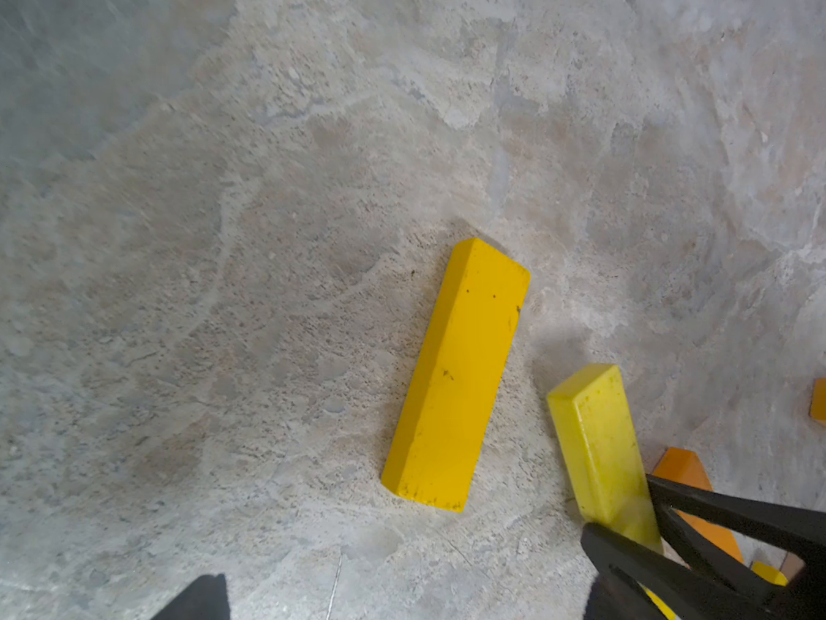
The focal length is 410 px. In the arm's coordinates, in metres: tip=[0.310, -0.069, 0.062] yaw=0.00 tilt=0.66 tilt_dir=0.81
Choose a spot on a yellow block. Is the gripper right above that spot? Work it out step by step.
Yellow block: at (436, 444)
Spot straight below the gripper: (337, 513)
Offset right in the image ≈ 0.030 m
Offset up in the image ≈ 0.021 m
Image right, in the arm's axes = (cos(yaw), sin(yaw)) = (cos(0.00), sin(0.00)) = (1.000, 0.000)
Image up, in the arm's axes = (-sin(yaw), cos(yaw)) = (0.000, 1.000)
Move = offset right × image right + offset up × image up = 0.030 × (1.000, 0.000) + 0.021 × (0.000, 1.000) = (0.030, 0.021) m
Goal = tip + move = (0.310, -0.069) + (0.030, 0.021) = (0.340, -0.048) m
Distance to move = √(0.030² + 0.021²) = 0.037 m
Lined up (within 0.02 m)? 0.037 ≥ 0.02, so no
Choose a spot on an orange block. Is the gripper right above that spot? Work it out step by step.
Orange block: at (681, 467)
Spot straight below the gripper: (337, 513)
Offset right in the image ≈ 0.175 m
Offset up in the image ≈ -0.005 m (measured parallel to the ground, though from here the point appears above the landing spot)
Image right, in the arm's axes = (cos(yaw), sin(yaw)) = (cos(0.00), sin(0.00)) = (1.000, 0.000)
Image up, in the arm's axes = (-sin(yaw), cos(yaw)) = (0.000, 1.000)
Move = offset right × image right + offset up × image up = 0.175 × (1.000, 0.000) + (-0.005) × (0.000, 1.000) = (0.175, -0.005) m
Goal = tip + move = (0.310, -0.069) + (0.175, -0.005) = (0.485, -0.074) m
Distance to move = √(0.175² + (-0.005)²) = 0.175 m
Lined up (within 0.02 m)? 0.175 ≥ 0.02, so no
